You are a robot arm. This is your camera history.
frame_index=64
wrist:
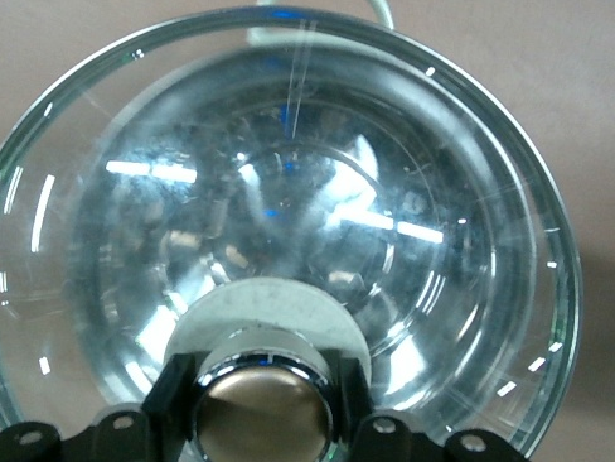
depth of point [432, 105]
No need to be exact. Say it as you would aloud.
Eighteen centimetres.
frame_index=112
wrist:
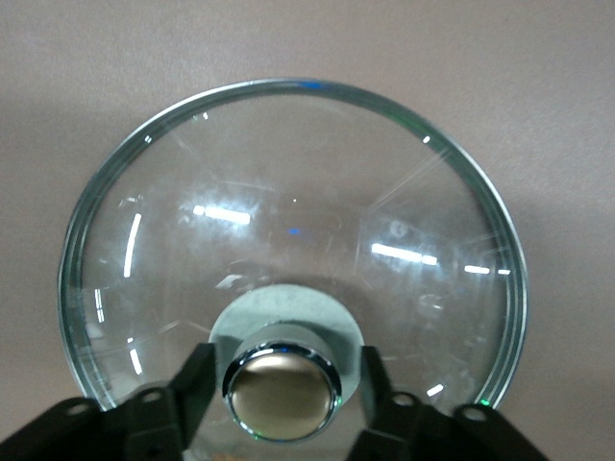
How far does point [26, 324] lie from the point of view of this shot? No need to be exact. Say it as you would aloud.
Twenty centimetres.
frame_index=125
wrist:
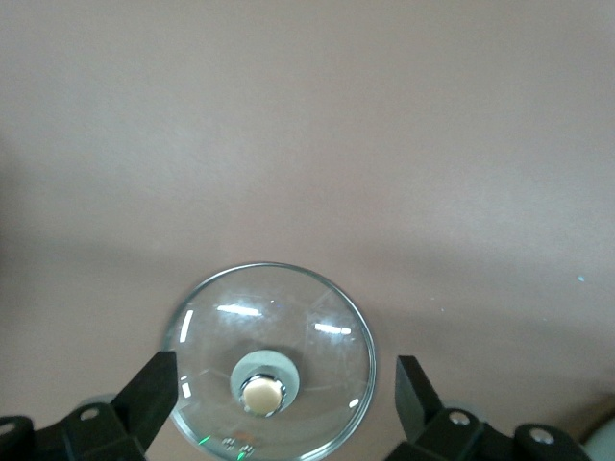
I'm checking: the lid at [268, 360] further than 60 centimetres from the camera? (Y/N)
N.
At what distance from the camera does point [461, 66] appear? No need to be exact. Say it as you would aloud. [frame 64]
Thirty-six centimetres.
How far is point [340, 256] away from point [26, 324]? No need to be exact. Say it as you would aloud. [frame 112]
Eighteen centimetres.
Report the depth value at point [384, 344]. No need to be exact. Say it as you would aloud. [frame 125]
Forty-two centimetres.
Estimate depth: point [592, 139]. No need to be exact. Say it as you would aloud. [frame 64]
Thirty-seven centimetres.
